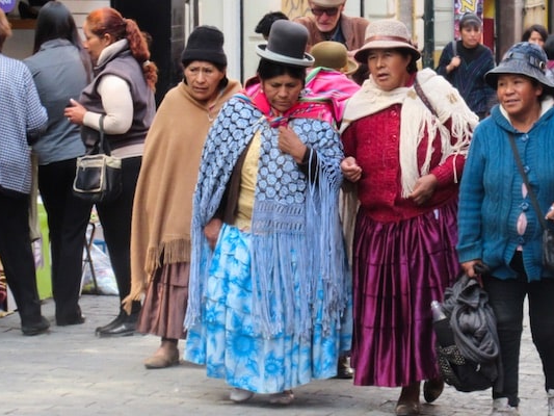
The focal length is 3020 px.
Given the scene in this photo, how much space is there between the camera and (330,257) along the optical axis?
46.0 feet

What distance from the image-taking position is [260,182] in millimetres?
13979

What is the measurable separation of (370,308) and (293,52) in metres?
1.24

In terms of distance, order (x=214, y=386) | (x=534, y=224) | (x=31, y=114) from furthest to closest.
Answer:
(x=31, y=114) → (x=214, y=386) → (x=534, y=224)

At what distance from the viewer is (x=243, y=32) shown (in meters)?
35.6

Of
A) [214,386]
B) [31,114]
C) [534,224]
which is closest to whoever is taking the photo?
[534,224]

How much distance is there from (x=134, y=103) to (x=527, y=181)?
5173 mm

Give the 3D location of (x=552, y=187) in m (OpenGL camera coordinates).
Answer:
(1.17, 0.09, -12.82)

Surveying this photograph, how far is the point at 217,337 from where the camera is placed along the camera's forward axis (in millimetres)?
14279

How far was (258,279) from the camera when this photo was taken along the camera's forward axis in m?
14.0

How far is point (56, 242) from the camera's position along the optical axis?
19133mm

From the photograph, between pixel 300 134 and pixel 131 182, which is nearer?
pixel 300 134

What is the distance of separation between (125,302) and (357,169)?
10.1 ft

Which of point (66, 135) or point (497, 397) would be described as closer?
point (497, 397)

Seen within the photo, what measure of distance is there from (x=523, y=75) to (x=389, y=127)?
1.11 metres

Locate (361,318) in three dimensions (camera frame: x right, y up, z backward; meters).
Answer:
(0.39, -0.51, -14.03)

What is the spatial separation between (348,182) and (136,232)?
2.40 meters

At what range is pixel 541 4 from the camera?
52.2 m

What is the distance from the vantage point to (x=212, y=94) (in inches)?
626

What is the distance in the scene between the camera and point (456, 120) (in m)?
13.8

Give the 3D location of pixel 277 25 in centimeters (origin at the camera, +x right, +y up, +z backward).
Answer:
(0, 85, -1413)

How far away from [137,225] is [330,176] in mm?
2608

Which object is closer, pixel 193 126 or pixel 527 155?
pixel 527 155
